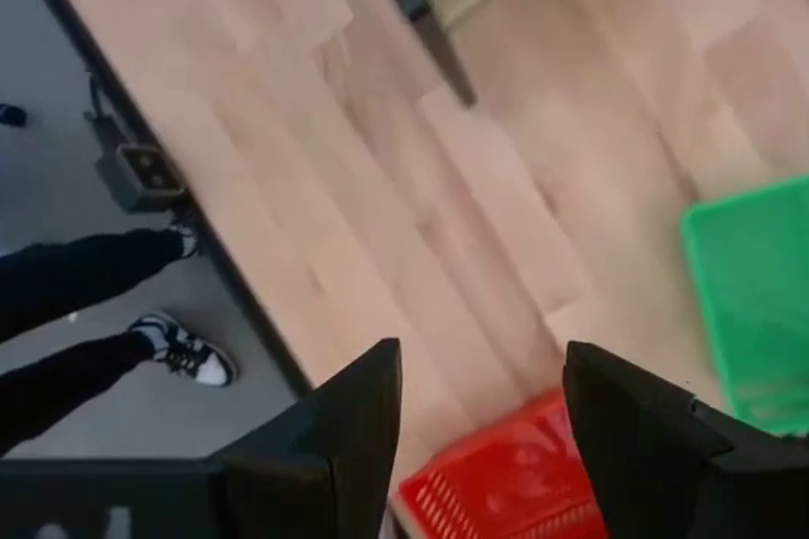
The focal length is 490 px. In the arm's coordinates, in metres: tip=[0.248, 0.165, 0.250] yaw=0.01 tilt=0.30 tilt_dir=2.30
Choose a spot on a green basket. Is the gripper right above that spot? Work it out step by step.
Green basket: at (797, 246)
Spot straight below the gripper: (526, 250)
Offset right in the picture ≈ 0.187 m
Offset up in the picture ≈ 0.006 m
Picture right, in the arm's axes = (cos(yaw), sin(yaw)) = (cos(0.01), sin(0.01)) = (1.000, 0.010)
Picture up, in the arm's axes = (-sin(yaw), cos(yaw)) = (-0.010, 1.000)
Move = offset right · picture right + offset up · picture up = 0.187 · (1.000, 0.010) + 0.006 · (-0.010, 1.000) = (0.187, 0.008) m
Goal = tip + move = (0.248, 0.165) + (0.187, 0.008) = (0.435, 0.173) m
Length of the move = √(0.187² + 0.008²) = 0.187 m
Lined up (within 0.02 m)? 0.187 ≥ 0.02, so no
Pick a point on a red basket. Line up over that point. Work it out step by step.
Red basket: at (501, 487)
Spot straight below the gripper: (526, 250)
Offset right in the picture ≈ -0.016 m
Offset up in the picture ≈ -0.193 m
Picture right, in the arm's axes = (cos(yaw), sin(yaw)) = (cos(0.01), sin(0.01)) = (1.000, 0.010)
Picture up, in the arm's axes = (-sin(yaw), cos(yaw)) = (-0.010, 1.000)
Move = offset right · picture right + offset up · picture up = -0.016 · (1.000, 0.010) + (-0.193) · (-0.010, 1.000) = (-0.014, -0.193) m
Goal = tip + move = (0.248, 0.165) + (-0.014, -0.193) = (0.234, -0.028) m
Length of the move = √((-0.014)² + (-0.193)²) = 0.194 m
Lined up already (within 0.02 m)? 0.194 ≥ 0.02, so no
